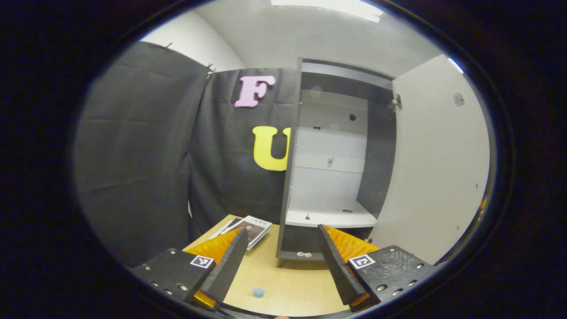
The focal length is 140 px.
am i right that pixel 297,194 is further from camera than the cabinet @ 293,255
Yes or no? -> Yes
